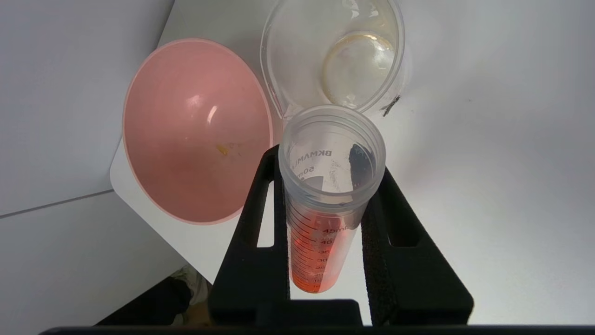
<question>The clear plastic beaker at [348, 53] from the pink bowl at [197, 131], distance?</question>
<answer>168 mm.</answer>
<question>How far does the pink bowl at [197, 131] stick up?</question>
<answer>73 mm.</answer>
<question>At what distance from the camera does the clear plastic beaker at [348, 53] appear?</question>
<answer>260 mm.</answer>
